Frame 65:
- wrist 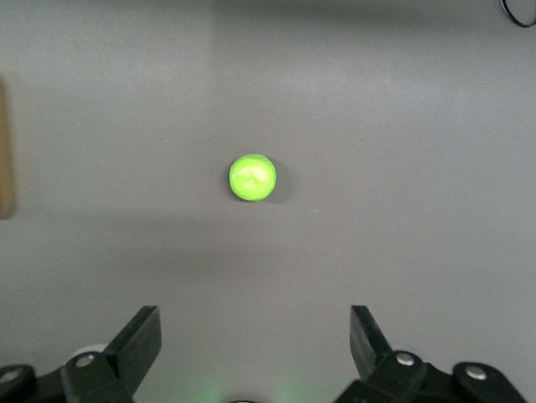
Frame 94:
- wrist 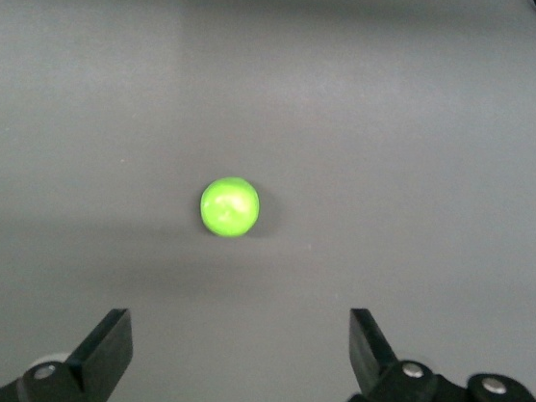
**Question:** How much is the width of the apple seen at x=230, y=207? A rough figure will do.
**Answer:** about 8 cm

